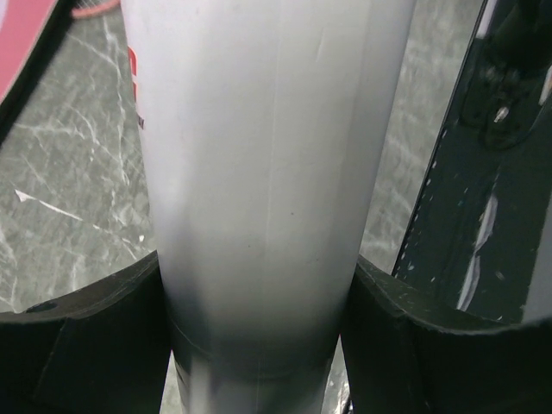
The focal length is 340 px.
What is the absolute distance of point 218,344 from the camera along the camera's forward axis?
0.301 feet

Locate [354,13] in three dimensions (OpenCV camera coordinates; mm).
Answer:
(15, -36, 61)

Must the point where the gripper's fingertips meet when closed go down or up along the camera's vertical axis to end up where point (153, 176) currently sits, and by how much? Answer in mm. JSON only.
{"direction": "up", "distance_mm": 26}

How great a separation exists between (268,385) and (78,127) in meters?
0.424

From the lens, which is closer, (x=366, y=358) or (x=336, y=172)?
(x=336, y=172)

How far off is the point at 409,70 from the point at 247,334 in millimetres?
391

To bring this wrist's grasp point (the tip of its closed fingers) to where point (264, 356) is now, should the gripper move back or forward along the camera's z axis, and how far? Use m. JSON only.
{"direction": "back", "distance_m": 0.057}

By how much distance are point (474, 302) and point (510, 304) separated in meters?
0.031

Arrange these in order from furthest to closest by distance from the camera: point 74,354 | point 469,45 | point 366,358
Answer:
point 469,45, point 366,358, point 74,354

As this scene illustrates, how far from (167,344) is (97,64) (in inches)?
17.31

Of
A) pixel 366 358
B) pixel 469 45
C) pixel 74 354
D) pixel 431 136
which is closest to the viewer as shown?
pixel 74 354

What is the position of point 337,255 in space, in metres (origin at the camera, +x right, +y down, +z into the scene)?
(0.016, 0.012, 0.087)

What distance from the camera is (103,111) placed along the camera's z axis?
1.359 feet

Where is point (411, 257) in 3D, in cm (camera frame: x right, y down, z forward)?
(13.4, 4.7, 33.0)

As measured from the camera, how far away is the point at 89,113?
1.363 ft

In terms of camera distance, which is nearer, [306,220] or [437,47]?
[306,220]

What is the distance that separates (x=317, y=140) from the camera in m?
0.069

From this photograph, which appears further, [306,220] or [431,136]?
[431,136]

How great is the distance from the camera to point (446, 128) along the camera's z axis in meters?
0.362

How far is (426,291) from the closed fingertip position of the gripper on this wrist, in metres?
0.235

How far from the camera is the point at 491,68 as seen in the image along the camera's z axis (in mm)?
371

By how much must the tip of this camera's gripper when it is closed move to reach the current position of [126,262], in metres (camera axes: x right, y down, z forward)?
(-0.153, 0.039, 0.209)

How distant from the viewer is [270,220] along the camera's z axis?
0.075 meters

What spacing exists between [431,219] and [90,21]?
50.3 cm

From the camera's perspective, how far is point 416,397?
0.067m

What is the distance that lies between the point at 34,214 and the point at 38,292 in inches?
3.57

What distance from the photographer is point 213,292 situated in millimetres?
85
